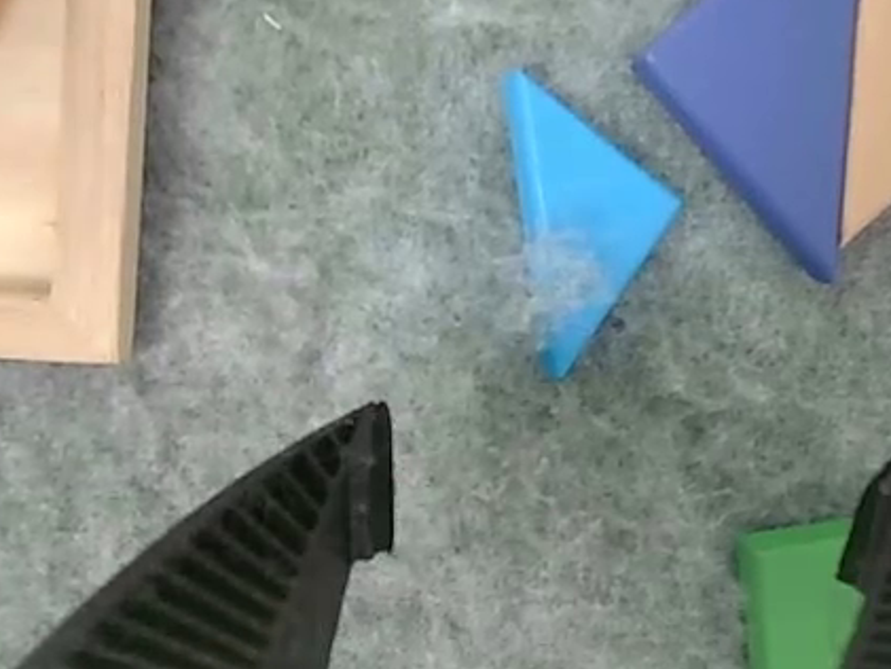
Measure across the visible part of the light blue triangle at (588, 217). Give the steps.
Actual span: about 2.5 cm
Edges: (522, 226), (679, 205)
Span in pixels = sqrt((679 - 522)^2 + (226 - 205)^2) = 158 px
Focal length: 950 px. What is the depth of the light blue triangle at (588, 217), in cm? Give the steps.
Distance = focal length * actual span / span in pixels = 950 * 2.5 / 158 = 15.0 cm
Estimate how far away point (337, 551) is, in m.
0.109
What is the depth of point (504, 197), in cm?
15.4
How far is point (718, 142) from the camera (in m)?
0.149
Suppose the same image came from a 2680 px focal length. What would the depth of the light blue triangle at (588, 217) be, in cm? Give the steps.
Distance = focal length * actual span / span in pixels = 2680 * 2.5 / 158 = 42.4 cm
